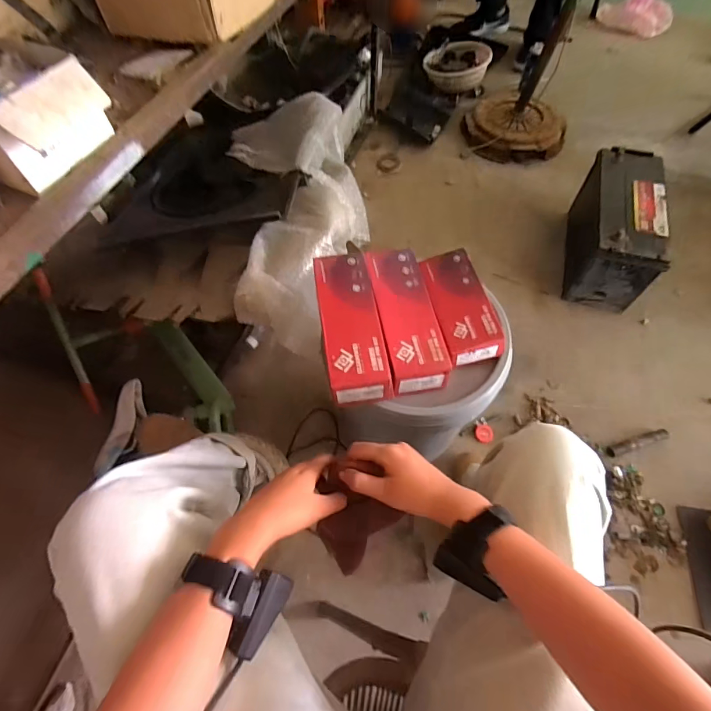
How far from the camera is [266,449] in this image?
2.844ft

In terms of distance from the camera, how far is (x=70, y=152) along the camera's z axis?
1.776 ft

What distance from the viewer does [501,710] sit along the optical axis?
369mm

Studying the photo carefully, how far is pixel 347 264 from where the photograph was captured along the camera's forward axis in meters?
0.647

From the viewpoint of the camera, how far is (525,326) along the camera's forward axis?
1.068m

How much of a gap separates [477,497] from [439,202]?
1.158m

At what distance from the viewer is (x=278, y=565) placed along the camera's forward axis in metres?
0.826

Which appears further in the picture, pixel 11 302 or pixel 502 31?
pixel 502 31

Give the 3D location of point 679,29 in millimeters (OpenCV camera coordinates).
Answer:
(1399, -1404, 1791)

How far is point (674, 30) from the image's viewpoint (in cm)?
180.2

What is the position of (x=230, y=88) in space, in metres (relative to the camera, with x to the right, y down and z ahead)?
(-0.418, -0.892, 1.384)

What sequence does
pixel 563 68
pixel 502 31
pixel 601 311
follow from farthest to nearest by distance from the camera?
1. pixel 502 31
2. pixel 563 68
3. pixel 601 311

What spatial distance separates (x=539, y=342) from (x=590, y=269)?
21.8 centimetres

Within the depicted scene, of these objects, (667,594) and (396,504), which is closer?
(396,504)

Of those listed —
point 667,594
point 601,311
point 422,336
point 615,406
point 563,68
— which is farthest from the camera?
point 563,68

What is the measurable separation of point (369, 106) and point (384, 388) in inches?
52.79

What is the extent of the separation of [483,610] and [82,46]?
1090 mm

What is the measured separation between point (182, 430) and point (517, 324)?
2.720 ft

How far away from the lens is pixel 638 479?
898mm

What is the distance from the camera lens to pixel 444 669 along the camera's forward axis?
0.413 metres

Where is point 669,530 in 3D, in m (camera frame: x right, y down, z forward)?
(0.641, 0.356, 0.846)

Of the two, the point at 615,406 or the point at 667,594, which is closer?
the point at 667,594

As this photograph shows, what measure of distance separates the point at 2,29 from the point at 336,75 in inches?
36.74
